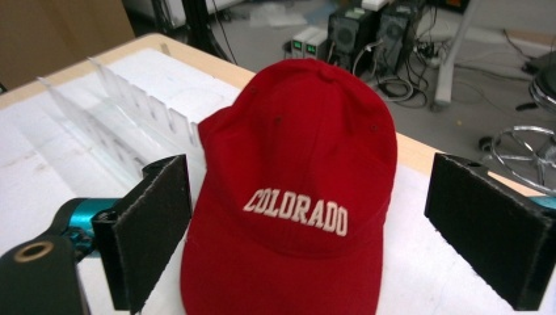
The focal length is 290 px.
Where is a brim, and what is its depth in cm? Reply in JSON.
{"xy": [241, 278], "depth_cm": 21.8}
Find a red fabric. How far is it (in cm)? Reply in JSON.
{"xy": [299, 147], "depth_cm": 21.3}
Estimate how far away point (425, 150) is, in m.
0.366
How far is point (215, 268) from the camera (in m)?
0.226
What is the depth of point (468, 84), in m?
1.630
